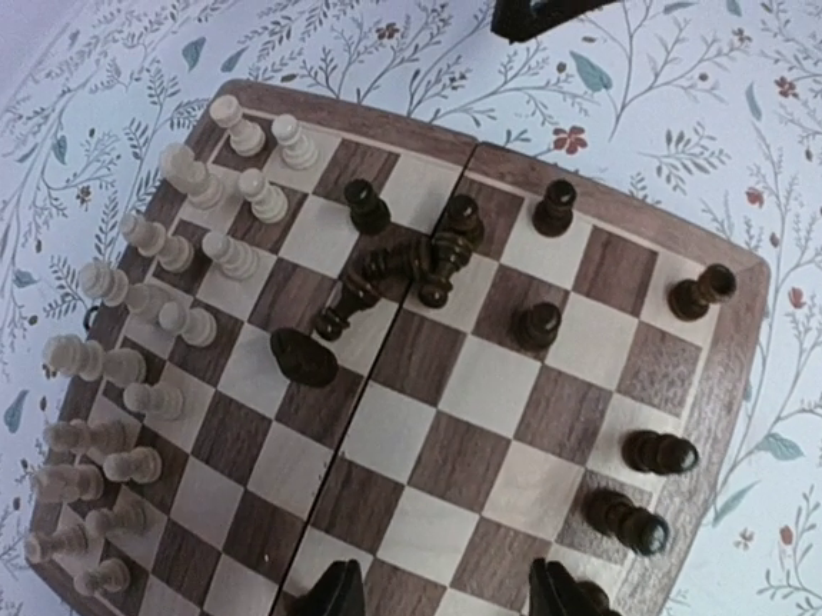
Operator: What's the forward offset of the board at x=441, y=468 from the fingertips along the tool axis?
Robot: The board at x=441, y=468 is 7.4 cm ahead.
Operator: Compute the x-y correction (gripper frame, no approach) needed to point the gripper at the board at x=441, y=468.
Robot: Go 0.2 cm to the left and 3.1 cm down.
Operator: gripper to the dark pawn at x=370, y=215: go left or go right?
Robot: It's left for the dark pawn at x=370, y=215.
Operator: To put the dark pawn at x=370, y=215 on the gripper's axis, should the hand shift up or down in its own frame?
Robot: Shift up.
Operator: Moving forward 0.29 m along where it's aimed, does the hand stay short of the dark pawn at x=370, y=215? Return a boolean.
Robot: False
